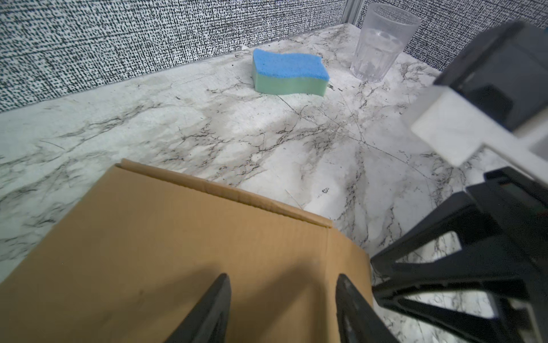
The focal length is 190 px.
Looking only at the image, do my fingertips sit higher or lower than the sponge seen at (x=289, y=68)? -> Lower.
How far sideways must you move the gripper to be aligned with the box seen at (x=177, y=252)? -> 2.2in to the left.
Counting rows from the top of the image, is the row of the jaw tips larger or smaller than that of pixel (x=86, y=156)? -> Larger.
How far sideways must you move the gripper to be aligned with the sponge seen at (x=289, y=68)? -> 0.6in to the right.
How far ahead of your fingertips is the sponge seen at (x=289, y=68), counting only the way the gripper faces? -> Around 9.9in.
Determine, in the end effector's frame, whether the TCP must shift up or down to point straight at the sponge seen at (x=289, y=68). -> Up.
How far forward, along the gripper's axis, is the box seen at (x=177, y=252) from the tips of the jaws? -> Around 0.6in.
